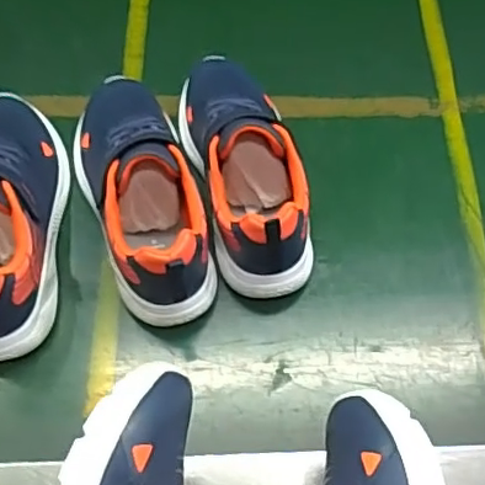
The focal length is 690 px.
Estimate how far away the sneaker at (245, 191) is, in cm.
64.1
